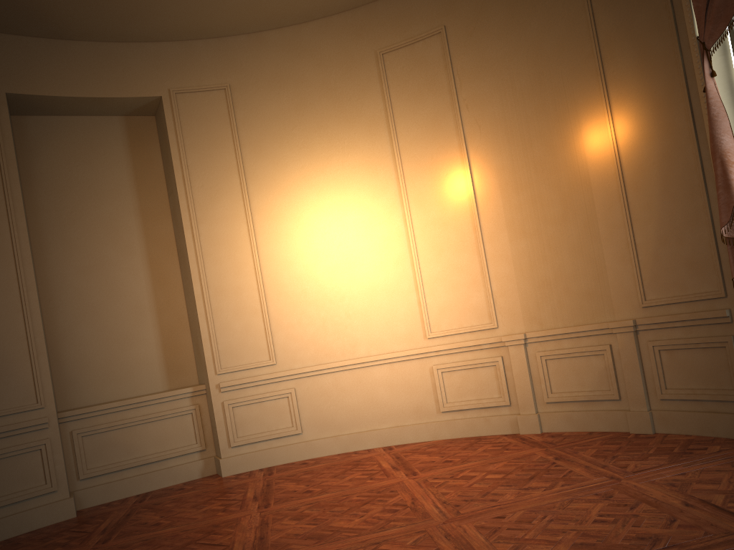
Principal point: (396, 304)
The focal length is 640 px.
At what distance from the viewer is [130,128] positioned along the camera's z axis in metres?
6.51

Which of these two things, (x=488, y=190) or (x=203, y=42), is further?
(x=203, y=42)

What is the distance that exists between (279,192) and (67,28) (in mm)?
2322

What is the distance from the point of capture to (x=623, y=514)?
129 inches

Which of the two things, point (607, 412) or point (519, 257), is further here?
point (519, 257)

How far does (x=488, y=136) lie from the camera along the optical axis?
5.68 meters

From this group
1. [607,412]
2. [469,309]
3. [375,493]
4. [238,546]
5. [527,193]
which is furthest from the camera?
[469,309]

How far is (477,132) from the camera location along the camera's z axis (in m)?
5.74

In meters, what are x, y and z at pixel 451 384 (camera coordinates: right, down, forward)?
(0.52, 0.76, 6.01)

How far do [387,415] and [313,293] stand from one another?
1403mm

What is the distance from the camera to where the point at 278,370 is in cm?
624

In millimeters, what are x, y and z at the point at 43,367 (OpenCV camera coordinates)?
(-3023, 537, 5444)

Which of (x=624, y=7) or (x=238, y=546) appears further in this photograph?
(x=624, y=7)

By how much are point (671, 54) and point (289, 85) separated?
11.7ft

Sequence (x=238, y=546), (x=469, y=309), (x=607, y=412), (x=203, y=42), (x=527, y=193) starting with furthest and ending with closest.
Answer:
1. (x=203, y=42)
2. (x=469, y=309)
3. (x=527, y=193)
4. (x=607, y=412)
5. (x=238, y=546)

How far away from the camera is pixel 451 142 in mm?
5881

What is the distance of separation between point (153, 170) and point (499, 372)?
4.07m

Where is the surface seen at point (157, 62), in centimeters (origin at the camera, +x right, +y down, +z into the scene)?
(-232, -235, 618)

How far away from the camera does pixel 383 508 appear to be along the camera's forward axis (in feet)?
13.6

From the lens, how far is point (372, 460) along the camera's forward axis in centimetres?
563

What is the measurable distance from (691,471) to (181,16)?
5.58 m

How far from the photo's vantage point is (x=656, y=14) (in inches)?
175

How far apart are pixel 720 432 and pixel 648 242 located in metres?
1.44
